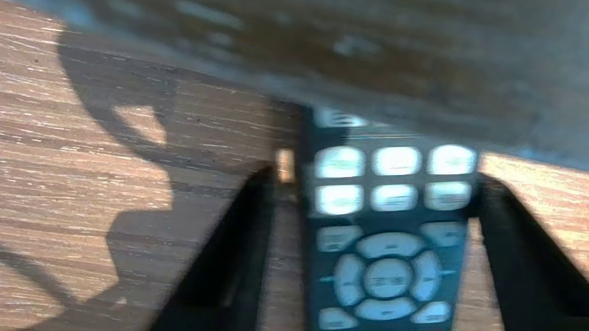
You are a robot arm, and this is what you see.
**Question:** What's the depth of the surface at 190,100 in this frame? In inches, please.
**Answer:** approx. 4.9 inches

**Question:** the camera and the surface at 113,50 more than 6.1 inches apart? True or false?
**Answer:** false

**Question:** How far back from the lens is the surface at 164,282? In inches, please.
**Answer:** approx. 5.7 inches

**Question:** The surface at 378,173 — depth? In inches, please.
**Answer:** approx. 4.2 inches

**Question:** Need depth of the surface at 505,164 from the camera. In inches, please.
**Answer:** approx. 5.3 inches

**Question:** What's the camera depth reading for the surface at 366,218? In inches, please.
**Answer:** approx. 4.3 inches

